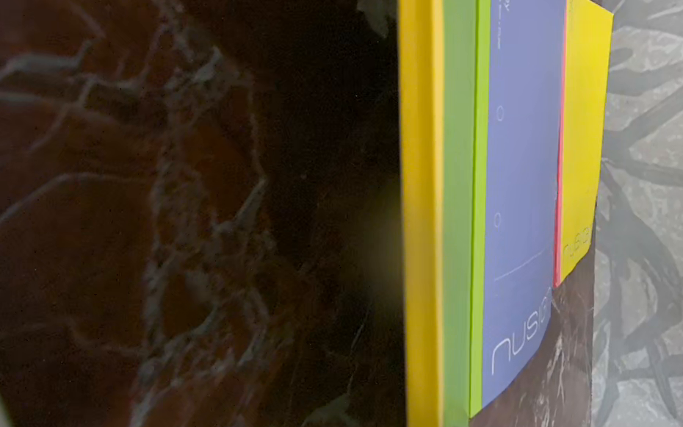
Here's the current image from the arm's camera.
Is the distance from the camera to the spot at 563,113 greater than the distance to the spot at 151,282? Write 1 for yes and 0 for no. 1
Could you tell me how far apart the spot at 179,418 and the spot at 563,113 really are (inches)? 11.9 inches
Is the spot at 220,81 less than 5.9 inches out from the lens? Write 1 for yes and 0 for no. 1
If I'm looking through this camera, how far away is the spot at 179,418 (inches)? 4.3 inches
